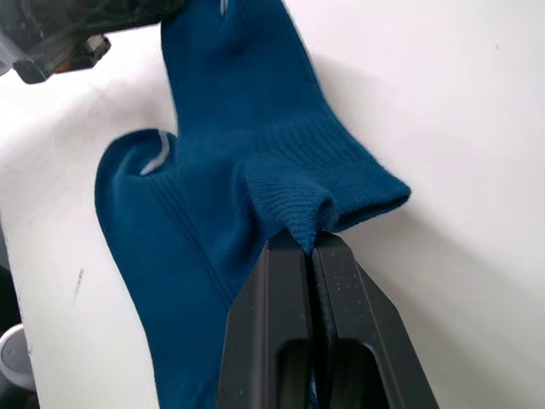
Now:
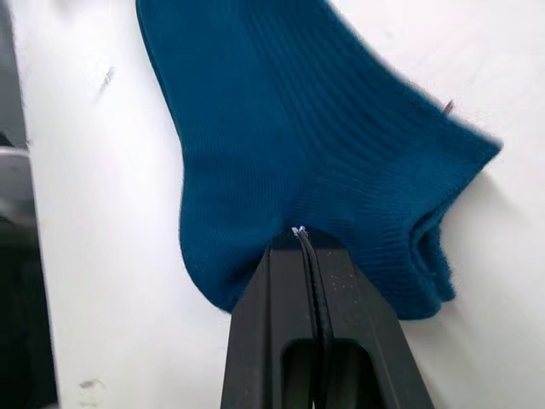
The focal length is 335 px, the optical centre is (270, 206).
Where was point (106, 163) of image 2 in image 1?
[89, 357]
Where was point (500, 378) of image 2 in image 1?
out of view
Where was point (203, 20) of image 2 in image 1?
[136, 217]
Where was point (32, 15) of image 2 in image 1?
[19, 238]
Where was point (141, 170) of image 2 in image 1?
[114, 359]
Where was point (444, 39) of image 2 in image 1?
hidden
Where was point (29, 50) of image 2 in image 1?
[20, 269]
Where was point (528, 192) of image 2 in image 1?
hidden
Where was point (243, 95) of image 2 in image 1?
[172, 280]
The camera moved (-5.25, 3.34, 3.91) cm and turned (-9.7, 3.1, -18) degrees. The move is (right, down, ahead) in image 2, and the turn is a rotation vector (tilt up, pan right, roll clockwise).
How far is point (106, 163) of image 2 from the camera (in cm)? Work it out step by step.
Same point in image 1: (89, 357)
Lens distortion: small
Corrected for the turn = (89, 357) rotated by (9.7, -3.1, 18) degrees = (45, 234)
Shift in y = 234 - 163 = 71 px
Pixels from centre = 234 - 206 = 28 px
Depth = (focal length × move down - pixels from centre × move ahead) / shift = (335 × 3.34 - 28 × 3.91) / 71 = (1118.9 - 109.48) / 71 = 1009.42 / 71 = 14.2 cm
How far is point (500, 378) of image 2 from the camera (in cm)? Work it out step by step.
Same point in image 1: out of view, so can't triangulate
Depth ≈ 8.7 cm
